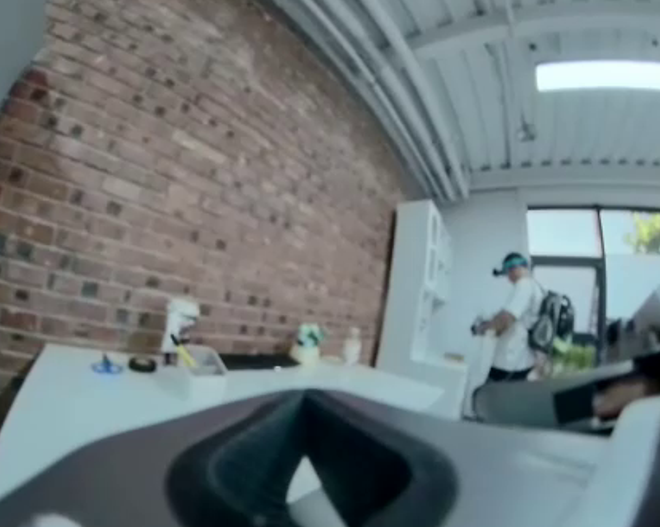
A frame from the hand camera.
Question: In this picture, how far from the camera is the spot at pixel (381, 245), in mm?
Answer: Roughly 1742 mm.

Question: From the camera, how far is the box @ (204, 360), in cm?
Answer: Roughly 51.1 cm.

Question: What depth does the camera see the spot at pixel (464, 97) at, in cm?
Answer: Roughly 174.1 cm.

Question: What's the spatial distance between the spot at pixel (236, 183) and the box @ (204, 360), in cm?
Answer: Roughly 61.0 cm.

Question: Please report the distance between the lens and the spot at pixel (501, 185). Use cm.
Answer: Roughly 245.9 cm.

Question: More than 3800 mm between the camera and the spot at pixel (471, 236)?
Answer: No.

